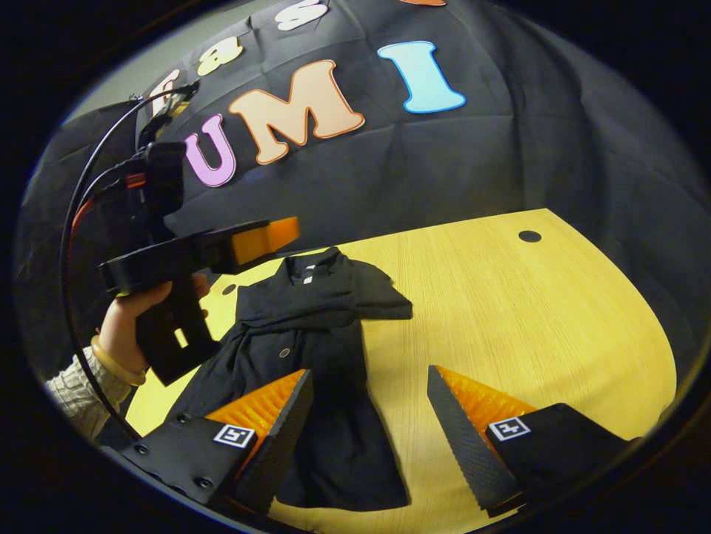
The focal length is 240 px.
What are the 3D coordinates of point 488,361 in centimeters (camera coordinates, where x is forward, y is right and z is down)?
(24.8, 16.5, 12.8)

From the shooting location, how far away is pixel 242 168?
702 mm

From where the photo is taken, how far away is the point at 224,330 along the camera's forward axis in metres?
0.468

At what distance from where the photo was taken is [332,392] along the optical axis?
27.2cm

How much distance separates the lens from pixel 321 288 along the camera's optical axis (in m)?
0.444

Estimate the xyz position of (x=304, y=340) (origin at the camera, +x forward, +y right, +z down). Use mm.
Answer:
(377, -84, 133)

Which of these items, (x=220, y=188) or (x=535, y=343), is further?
(x=220, y=188)

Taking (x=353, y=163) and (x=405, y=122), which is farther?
(x=353, y=163)

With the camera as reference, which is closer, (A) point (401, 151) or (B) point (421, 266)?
(B) point (421, 266)

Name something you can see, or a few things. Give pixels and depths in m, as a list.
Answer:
- desk (523, 311): 0.293 m
- black garment (315, 349): 0.352 m

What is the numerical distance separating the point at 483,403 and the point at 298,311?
33.6cm

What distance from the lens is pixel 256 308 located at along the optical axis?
0.449 meters

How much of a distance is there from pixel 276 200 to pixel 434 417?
77.4 cm

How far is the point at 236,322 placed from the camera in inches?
17.03

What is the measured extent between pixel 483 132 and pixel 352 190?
42.0 cm

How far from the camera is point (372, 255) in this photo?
0.579m

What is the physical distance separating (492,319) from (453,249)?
0.230 m

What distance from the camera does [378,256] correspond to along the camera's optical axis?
56.5 centimetres
